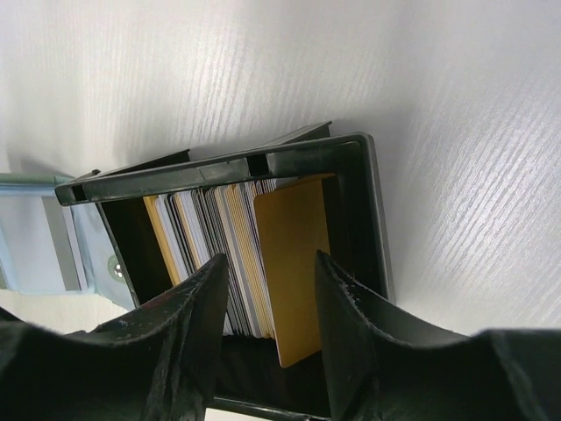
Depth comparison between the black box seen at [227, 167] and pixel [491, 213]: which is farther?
pixel [491, 213]
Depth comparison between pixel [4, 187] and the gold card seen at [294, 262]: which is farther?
pixel [4, 187]
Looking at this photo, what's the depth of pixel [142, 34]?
19.9cm
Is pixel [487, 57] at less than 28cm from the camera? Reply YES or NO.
YES
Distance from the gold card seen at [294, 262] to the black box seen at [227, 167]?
5.3cm
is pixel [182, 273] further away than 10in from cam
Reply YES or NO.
NO
